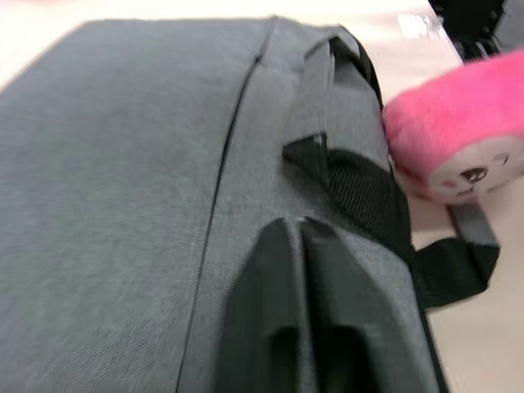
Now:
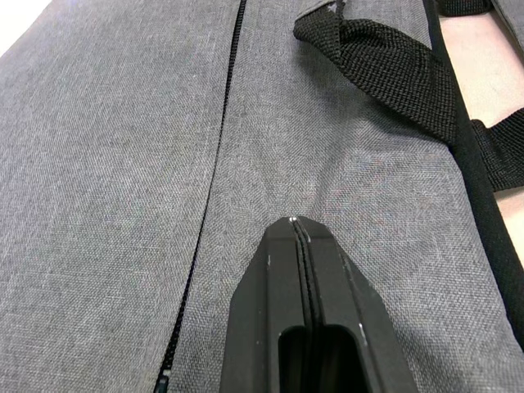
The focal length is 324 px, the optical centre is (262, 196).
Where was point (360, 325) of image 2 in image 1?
on the gripper
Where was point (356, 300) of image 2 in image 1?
on the gripper
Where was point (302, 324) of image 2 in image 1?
on the gripper
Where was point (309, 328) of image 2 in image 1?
on the gripper
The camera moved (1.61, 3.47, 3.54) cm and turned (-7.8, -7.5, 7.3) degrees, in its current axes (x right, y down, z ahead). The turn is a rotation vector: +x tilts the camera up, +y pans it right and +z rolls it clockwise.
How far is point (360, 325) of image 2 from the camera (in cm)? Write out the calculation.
In image 1: it moves with the camera, so can't triangulate
Depth ≈ 5.9 cm
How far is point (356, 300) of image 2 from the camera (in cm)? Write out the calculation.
In image 1: it moves with the camera, so can't triangulate
Depth ≈ 6.4 cm
